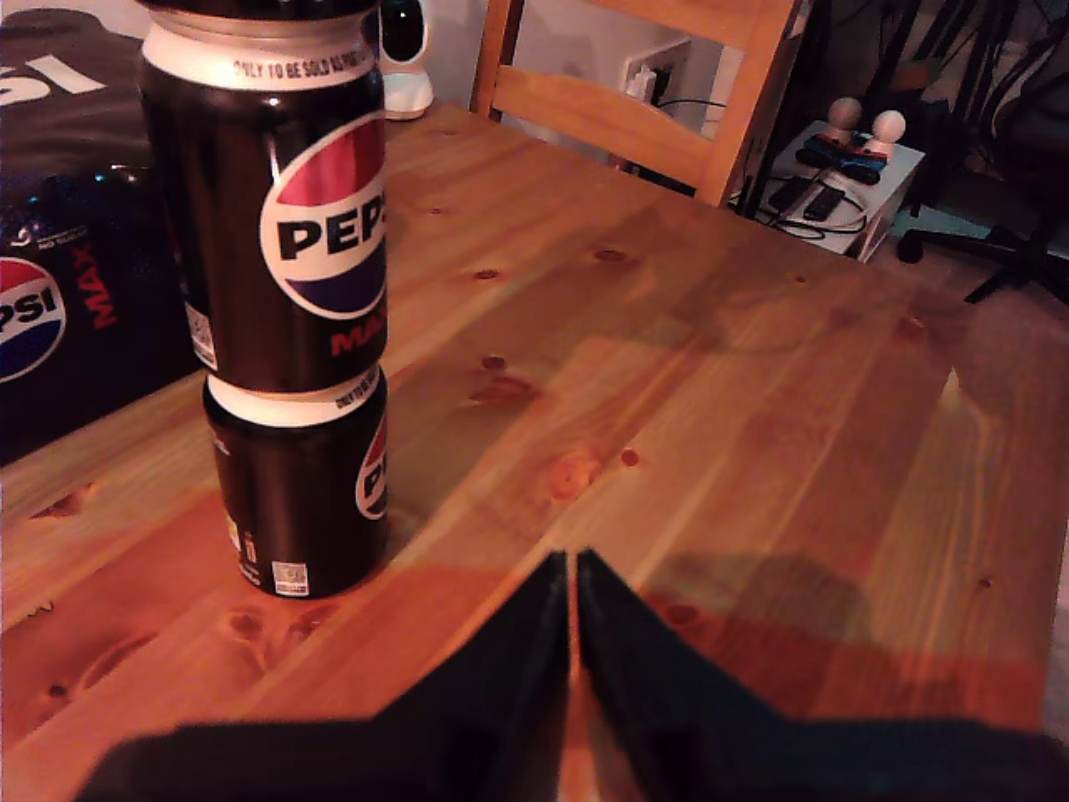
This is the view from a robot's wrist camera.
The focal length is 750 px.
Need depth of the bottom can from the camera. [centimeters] 26.7 cm.
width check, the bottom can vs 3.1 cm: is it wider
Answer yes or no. Yes.
